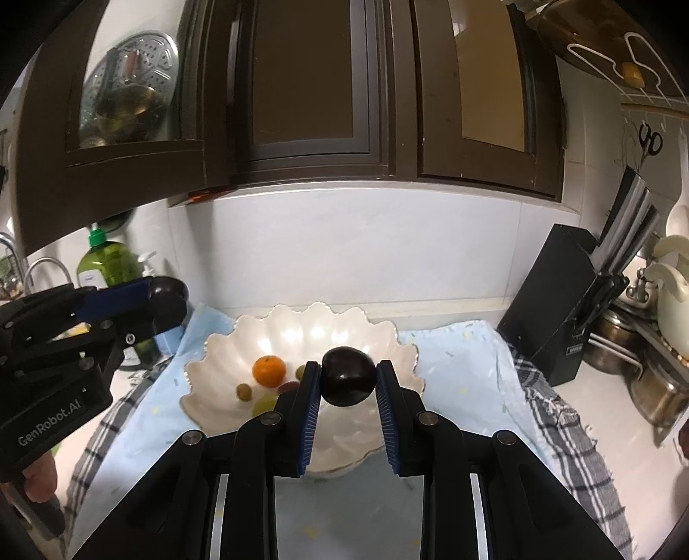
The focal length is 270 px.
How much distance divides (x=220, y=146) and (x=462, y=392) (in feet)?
1.64

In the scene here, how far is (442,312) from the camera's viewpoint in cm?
44.0

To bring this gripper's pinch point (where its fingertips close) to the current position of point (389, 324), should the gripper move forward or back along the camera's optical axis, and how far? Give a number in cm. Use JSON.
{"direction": "forward", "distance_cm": 23.1}

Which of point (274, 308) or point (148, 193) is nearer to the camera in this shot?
point (148, 193)

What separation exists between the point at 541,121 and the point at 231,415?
74.2 cm

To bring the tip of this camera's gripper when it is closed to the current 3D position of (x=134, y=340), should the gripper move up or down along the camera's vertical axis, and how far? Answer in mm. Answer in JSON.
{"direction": "up", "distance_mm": 17}

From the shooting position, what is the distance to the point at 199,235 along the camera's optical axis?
0.36 metres

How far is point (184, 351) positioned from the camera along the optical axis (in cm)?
38.5

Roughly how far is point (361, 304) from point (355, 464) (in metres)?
0.29

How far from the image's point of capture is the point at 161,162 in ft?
0.73

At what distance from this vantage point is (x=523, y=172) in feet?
1.32

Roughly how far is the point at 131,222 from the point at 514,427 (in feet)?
2.15

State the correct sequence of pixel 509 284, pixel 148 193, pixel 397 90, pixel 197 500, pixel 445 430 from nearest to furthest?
1. pixel 197 500
2. pixel 445 430
3. pixel 148 193
4. pixel 397 90
5. pixel 509 284

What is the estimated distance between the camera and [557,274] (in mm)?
280

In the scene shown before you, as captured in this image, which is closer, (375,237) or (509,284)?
(375,237)

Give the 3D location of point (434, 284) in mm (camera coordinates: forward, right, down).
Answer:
(431, 146, -20)

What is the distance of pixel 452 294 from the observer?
1.451ft

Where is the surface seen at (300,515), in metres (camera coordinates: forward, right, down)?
(0.185, -0.045, 0.206)

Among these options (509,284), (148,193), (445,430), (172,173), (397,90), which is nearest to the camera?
(445,430)

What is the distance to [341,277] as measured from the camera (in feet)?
1.36

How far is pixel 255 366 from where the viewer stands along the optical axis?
33.1cm

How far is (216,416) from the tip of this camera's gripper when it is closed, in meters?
0.22

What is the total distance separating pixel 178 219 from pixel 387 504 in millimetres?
470

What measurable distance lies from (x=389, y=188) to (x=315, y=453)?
35.0 cm

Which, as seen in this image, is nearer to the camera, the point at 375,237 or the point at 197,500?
the point at 197,500

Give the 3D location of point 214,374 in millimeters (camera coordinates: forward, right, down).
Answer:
(310, -176, 103)

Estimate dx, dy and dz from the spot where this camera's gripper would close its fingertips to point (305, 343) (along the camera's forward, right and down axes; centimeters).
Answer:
(27.1, -6.6, 3.4)
